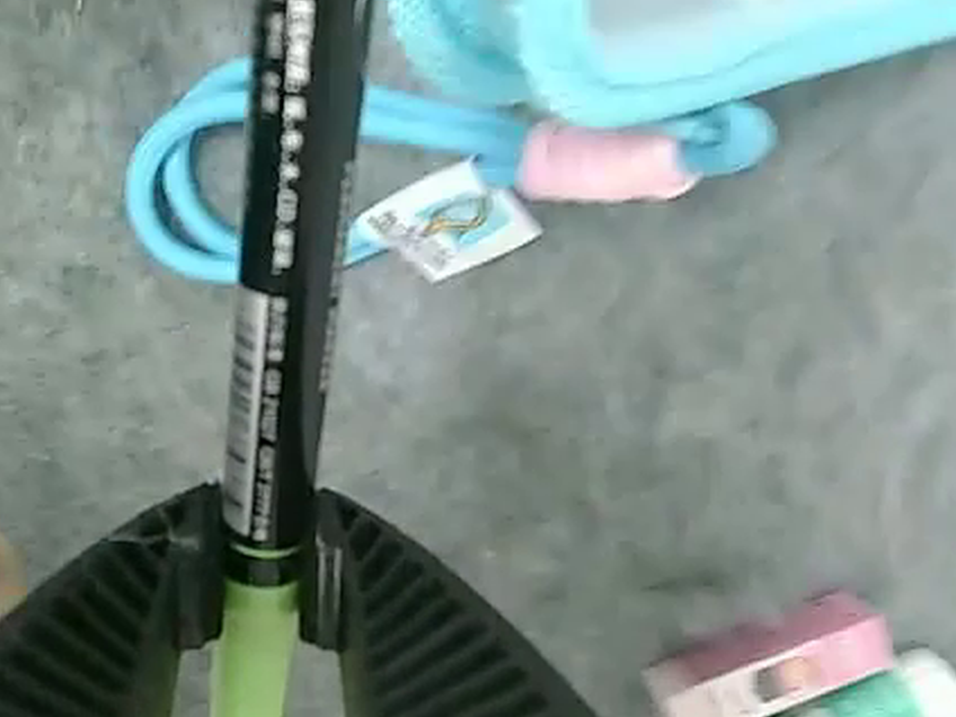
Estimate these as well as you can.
Input: How far back from the lens is the blue strap? I need it in mm. No need to be exact. Tell me briefly.
Output: 218 mm or so.
Input: closest to cam between the small tag and the black pen? Tell me briefly.
Output: The black pen, it seems.
Input: Estimate the actual length of the pink eraser. I need it in mm. No need to be exact. Answer in a sentence.
Output: It's 63 mm long.
